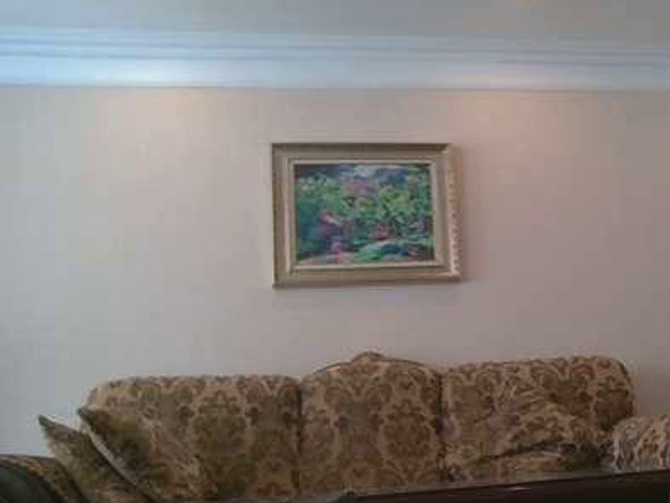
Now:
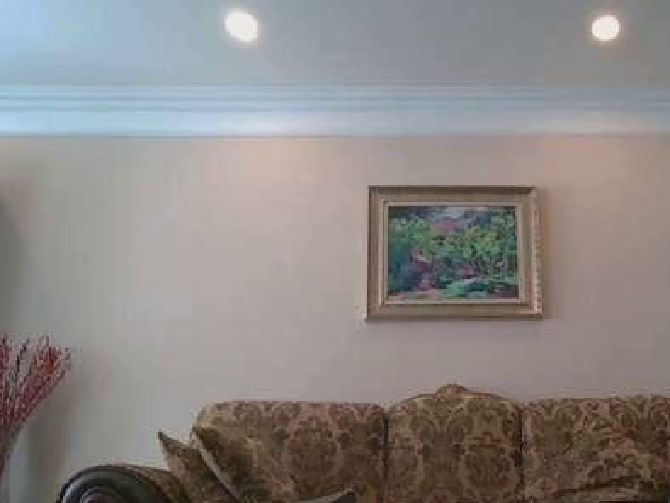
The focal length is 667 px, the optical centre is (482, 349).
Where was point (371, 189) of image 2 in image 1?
[274, 146]
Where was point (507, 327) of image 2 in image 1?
[424, 290]
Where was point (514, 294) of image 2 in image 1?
[430, 256]
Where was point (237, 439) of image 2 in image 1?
[131, 420]
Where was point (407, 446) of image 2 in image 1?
[322, 418]
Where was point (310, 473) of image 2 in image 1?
[217, 452]
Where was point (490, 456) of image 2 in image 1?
[410, 425]
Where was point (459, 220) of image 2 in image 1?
[371, 179]
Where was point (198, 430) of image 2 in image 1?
[84, 413]
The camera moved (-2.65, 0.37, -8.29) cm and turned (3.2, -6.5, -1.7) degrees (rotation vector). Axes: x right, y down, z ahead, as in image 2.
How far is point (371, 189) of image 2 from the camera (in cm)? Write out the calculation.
Match in image 1: (274, 146)
Lens distortion: small
Without the rotation = (274, 146) rotated by (-3.2, 6.5, 1.7) degrees = (362, 186)
Disparity in x = 362 − 371 = -9 px, too small to triangulate
Depth by eye ≈ 293.0 cm
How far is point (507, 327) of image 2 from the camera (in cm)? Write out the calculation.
Match in image 1: (424, 290)
Lens distortion: small
Without the rotation = (424, 290) rotated by (-3.2, 6.5, 1.7) degrees = (501, 327)
Disparity in x = 501 − 507 = -6 px, too small to triangulate
Depth by eye ≈ 283.4 cm
